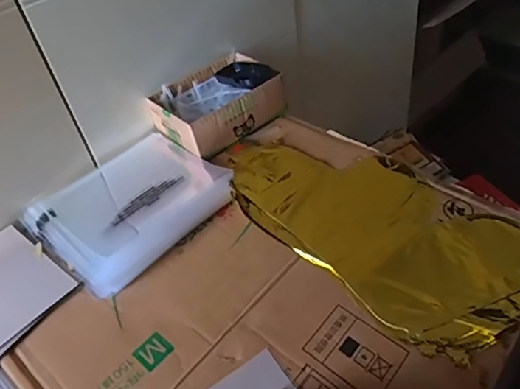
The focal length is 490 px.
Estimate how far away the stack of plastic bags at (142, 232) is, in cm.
68.4
